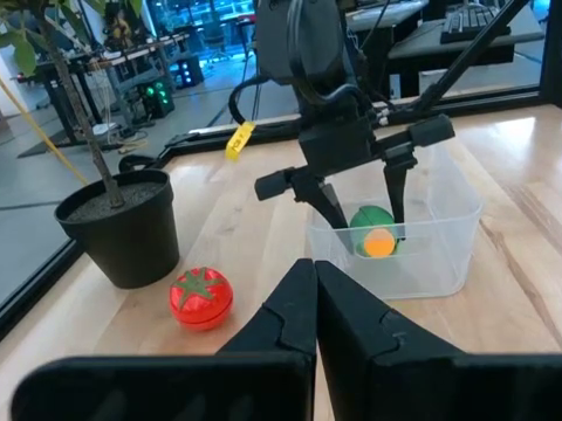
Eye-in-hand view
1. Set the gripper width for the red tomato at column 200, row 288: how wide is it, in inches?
2.0 in
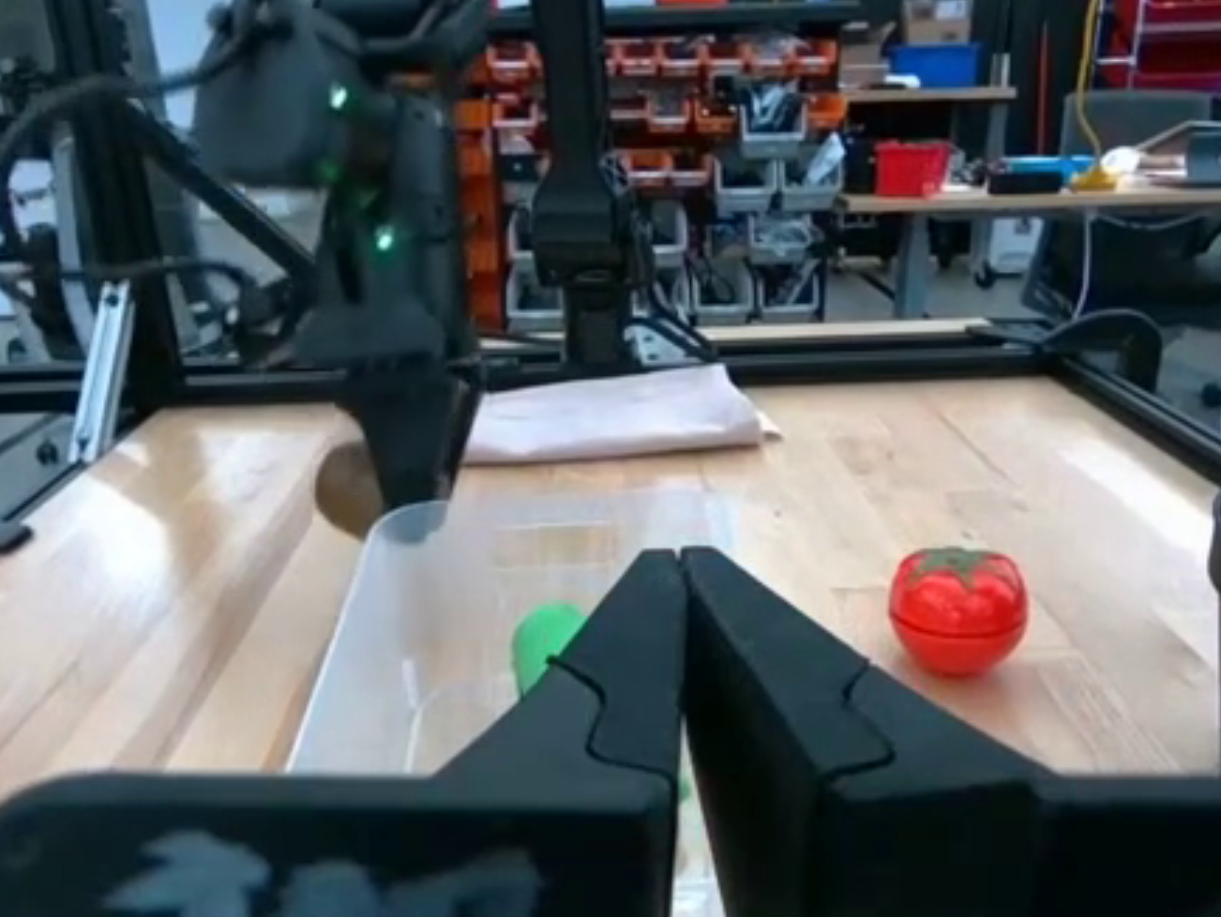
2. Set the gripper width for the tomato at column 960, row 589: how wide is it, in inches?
2.0 in
